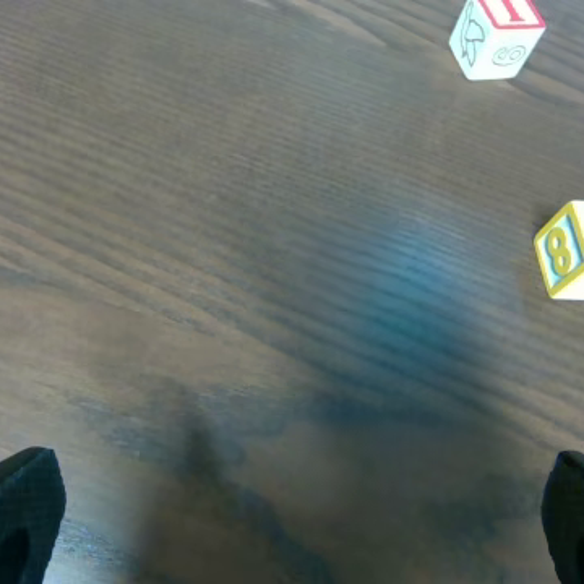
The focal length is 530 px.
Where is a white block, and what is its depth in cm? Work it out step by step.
Pixel: (498, 30)
Opposite edges: (450, 40), (537, 40)
Span in the image = 537 − 450 = 87 px
Physical span ≈ 4.3 cm
Depth = focal length × physical span / span in the image = 530 × 4.3 / 87 = 26.2 cm
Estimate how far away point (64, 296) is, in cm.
18.6
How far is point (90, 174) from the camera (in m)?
0.21
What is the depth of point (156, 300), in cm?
19.0
